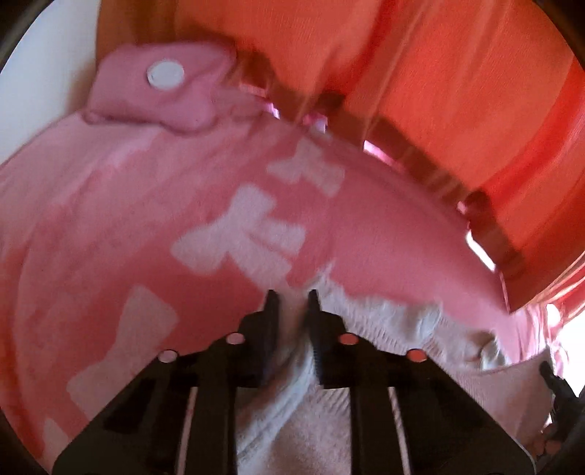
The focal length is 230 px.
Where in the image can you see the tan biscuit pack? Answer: This photo doesn't show any tan biscuit pack.
Is point (359, 57) less than 20 inches from the camera? Answer: yes
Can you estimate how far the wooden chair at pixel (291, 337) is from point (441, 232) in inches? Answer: There isn't a wooden chair in this view.
Please estimate how far the pink blanket at pixel (109, 219) lies from point (300, 369). I need it in inches. Answer: Best guess: 7.6 inches.
